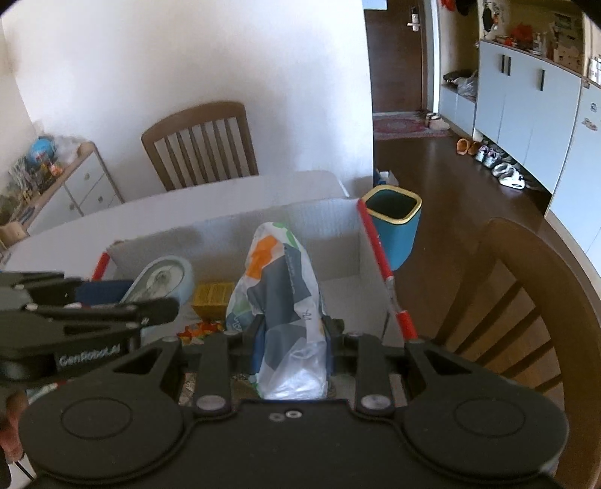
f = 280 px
quick q: the wooden chair seen at (198, 144) under 60 inches from the cam?
=> yes
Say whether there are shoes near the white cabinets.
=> Yes, several shoes.
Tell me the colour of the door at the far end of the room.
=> The door is dark brown.
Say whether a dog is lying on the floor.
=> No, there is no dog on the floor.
In this picture, how far from the camera is the spot at pixel (518, 269) (inches)? Tell me briefly.
=> That's 12.0 inches.
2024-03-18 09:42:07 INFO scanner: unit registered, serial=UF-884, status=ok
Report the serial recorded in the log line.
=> The serial is UF-884.
Tell me how far into the scene the teal bin seen at (393, 227) sits, measured from the camera. Answer in inches. Tell me briefly.
=> 41.0 inches.
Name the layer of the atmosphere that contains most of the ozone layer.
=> Most of the ozone layer is in the stratosphere.
Which sits further from the lens, the spot at pixel (344, 291) or the spot at pixel (343, 169)? Tell me briefly.
=> The spot at pixel (343, 169) lies farther out.
